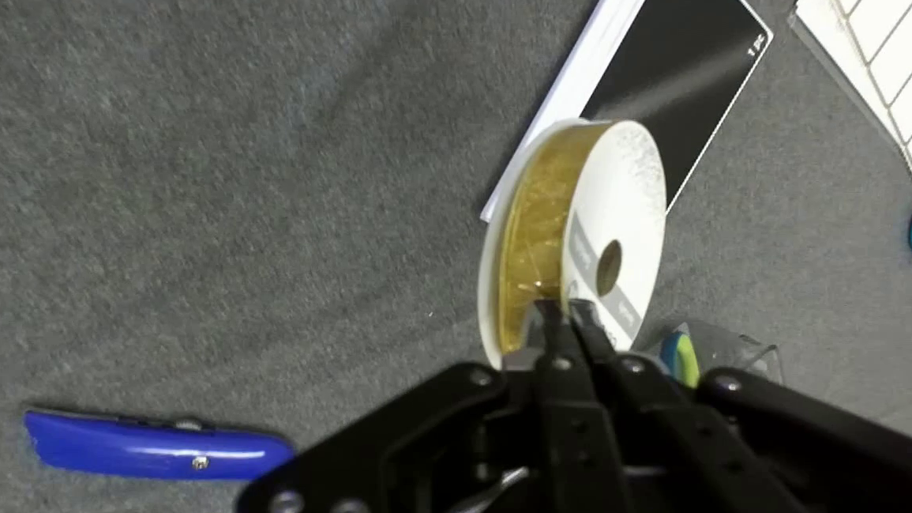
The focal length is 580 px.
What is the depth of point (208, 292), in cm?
30.8
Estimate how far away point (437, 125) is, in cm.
32.5
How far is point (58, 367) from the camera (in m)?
0.291
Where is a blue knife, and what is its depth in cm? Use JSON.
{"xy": [100, 443], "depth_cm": 30.0}
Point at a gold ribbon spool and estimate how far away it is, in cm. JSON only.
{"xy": [549, 177], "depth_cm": 17.6}
